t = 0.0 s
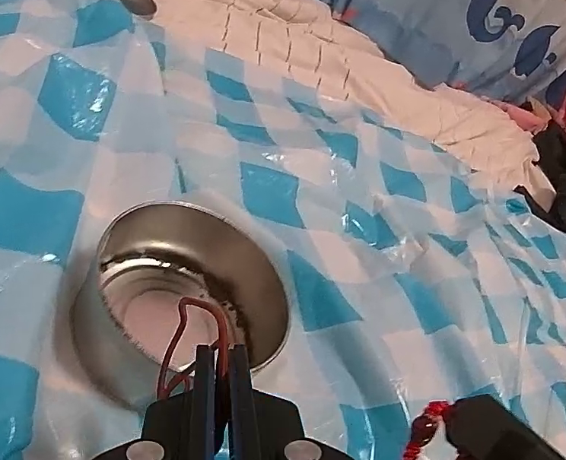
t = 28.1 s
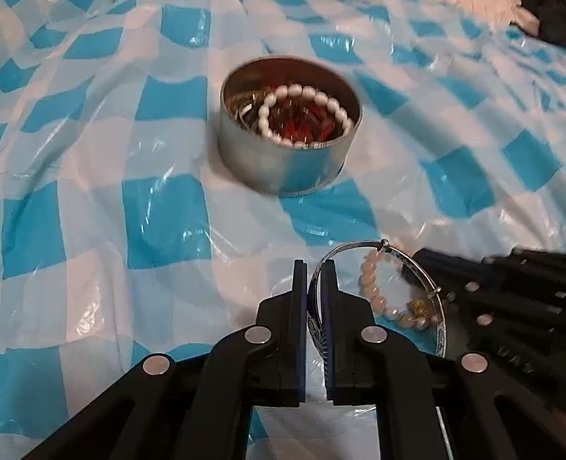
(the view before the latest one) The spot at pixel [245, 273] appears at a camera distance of 257 millimetres.
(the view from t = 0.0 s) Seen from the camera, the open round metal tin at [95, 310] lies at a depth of 184 millimetres.
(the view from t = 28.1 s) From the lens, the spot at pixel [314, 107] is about 225 millimetres away.
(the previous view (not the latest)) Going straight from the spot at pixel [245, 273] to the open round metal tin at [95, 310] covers 94 millimetres.
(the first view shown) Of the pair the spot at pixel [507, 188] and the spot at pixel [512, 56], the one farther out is the spot at pixel [512, 56].
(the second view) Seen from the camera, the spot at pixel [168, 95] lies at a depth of 230 millimetres.
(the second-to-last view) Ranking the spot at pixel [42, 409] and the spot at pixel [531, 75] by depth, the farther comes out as the spot at pixel [531, 75].
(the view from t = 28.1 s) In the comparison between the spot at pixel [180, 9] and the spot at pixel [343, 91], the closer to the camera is the spot at pixel [343, 91].
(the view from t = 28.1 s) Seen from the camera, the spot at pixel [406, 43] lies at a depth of 385 millimetres.
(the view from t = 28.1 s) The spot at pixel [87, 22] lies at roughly 285 millimetres from the camera.
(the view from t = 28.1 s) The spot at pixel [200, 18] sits 278 millimetres from the camera.
